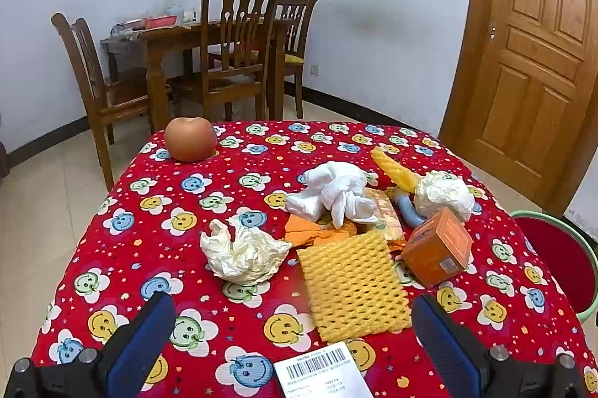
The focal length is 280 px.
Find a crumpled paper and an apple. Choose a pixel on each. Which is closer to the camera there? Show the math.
Crumpled paper: pixel (244, 249), depth ≈ 21.1 cm
Apple: pixel (189, 138), depth ≈ 35.3 cm
Depths: 21.1 < 35.3
Answer: crumpled paper
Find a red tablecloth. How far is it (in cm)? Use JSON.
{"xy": [152, 195], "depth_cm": 30.8}
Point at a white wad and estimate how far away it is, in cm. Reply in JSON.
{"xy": [336, 193], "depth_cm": 25.5}
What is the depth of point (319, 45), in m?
1.93
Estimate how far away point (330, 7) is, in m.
1.68
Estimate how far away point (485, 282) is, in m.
0.23
